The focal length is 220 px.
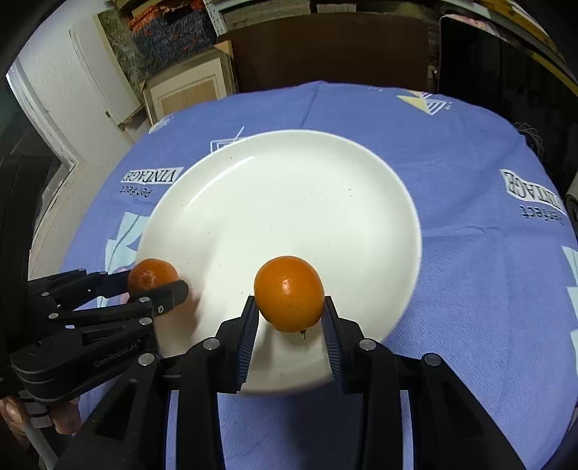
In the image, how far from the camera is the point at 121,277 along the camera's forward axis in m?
0.142

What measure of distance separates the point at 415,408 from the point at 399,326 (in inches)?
3.82

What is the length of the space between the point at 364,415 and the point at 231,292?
5.91 inches

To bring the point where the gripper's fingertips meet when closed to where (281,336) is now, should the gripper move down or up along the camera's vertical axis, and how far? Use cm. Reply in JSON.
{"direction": "down", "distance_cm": 2.8}

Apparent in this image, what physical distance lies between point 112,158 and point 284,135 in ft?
4.214

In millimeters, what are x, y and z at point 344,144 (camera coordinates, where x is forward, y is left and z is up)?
(202, -54, 102)

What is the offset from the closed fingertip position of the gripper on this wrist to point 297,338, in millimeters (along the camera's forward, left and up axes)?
(18, -4, -28)

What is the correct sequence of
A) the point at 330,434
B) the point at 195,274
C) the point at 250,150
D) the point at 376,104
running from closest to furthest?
1. the point at 330,434
2. the point at 195,274
3. the point at 250,150
4. the point at 376,104

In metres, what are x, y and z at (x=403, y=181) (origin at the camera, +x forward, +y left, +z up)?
(0.201, -0.116, 0.067)

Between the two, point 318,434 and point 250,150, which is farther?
point 250,150

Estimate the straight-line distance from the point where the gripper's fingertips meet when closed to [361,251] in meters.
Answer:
0.077

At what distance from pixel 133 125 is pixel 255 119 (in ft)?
3.996

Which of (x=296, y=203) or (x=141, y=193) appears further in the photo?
(x=141, y=193)

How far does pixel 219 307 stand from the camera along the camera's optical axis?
0.572 feet

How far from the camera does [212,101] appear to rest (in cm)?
41.5

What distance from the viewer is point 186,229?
0.220 metres

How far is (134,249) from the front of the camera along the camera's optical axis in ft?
0.780

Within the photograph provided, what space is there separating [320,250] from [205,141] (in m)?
0.284

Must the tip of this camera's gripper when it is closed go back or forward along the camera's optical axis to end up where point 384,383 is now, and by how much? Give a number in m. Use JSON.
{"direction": "back", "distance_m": 0.075}

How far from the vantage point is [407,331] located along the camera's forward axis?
139 mm

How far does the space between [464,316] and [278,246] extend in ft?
0.553

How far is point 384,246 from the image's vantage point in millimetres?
161

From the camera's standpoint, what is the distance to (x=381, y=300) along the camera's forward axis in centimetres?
13.6

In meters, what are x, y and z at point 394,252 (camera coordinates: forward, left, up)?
(0.151, -0.076, -0.005)

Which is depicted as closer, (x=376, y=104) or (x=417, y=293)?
(x=417, y=293)

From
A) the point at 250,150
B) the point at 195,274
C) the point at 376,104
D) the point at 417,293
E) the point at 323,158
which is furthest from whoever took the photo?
the point at 376,104

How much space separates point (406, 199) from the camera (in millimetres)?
156
